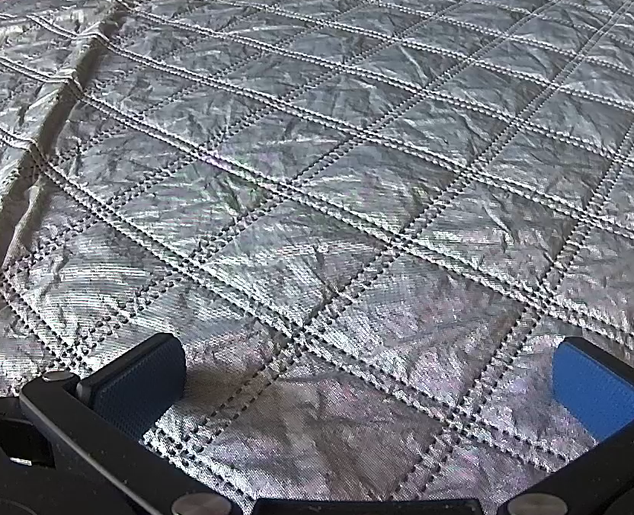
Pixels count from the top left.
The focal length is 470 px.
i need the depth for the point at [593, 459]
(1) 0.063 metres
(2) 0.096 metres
1
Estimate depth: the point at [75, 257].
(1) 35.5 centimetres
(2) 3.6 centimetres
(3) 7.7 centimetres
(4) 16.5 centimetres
4
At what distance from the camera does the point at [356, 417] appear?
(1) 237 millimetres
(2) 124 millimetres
2
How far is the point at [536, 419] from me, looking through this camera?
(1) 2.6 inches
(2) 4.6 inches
2
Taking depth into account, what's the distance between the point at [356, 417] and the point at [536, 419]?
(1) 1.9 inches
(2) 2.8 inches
1
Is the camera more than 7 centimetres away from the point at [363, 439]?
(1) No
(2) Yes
2
